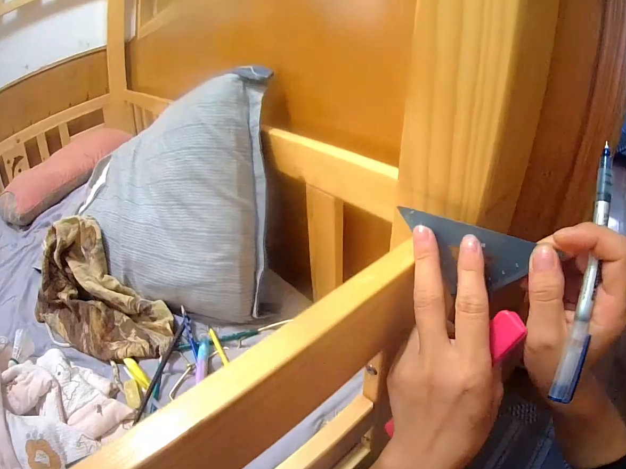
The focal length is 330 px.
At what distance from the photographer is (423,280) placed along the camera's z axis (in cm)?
18.7

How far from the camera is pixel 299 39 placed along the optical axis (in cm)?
44.0

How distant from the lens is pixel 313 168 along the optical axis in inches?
16.91

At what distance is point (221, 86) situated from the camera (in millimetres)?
465

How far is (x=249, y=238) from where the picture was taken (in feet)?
1.596

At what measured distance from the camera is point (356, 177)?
0.379 meters

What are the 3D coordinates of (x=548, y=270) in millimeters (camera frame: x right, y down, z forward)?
(129, 20, 147)

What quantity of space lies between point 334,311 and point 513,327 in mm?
105

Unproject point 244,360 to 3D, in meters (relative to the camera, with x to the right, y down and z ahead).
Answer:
(-0.035, 0.059, 0.148)

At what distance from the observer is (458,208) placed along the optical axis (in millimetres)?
201

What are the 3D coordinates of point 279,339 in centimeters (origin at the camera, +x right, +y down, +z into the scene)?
(-1.8, 5.2, 15.7)

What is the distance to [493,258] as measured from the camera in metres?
0.182

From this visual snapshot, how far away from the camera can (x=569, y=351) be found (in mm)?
126
